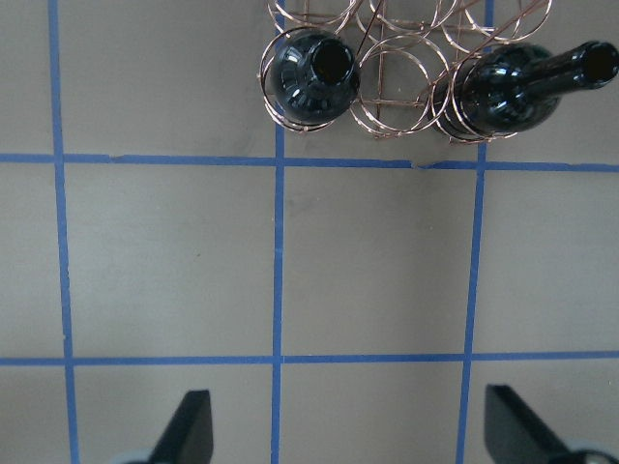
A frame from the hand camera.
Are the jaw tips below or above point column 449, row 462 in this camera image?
In the camera image, the jaw tips are above point column 449, row 462.
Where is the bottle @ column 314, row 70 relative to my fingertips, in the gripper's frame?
The gripper should go 10 mm to the left, 142 mm up and 111 mm forward.
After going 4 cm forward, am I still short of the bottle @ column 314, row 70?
yes
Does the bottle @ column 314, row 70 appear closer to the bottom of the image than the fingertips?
No.
